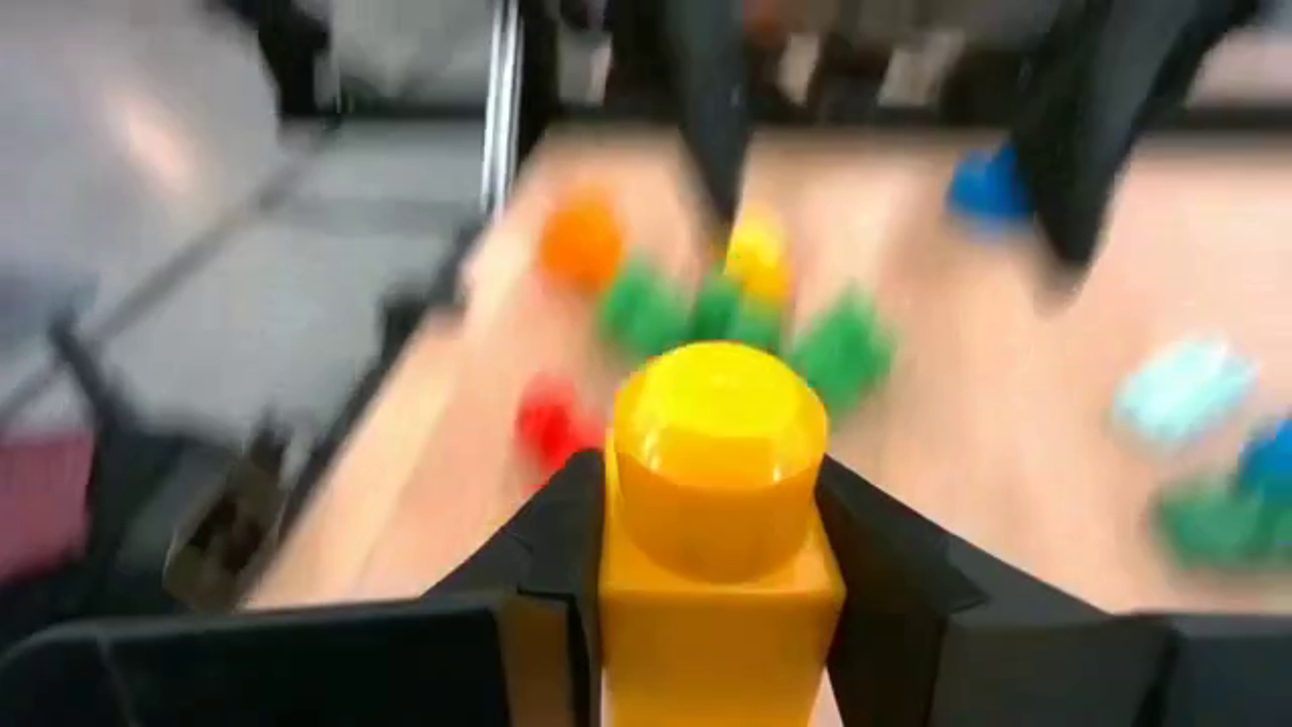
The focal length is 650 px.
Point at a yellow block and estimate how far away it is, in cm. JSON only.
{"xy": [756, 269], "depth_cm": 37.2}
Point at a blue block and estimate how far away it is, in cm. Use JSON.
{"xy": [984, 194], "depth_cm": 43.4}
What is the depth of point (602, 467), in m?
0.097
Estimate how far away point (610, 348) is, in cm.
38.4
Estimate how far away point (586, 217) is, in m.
0.397
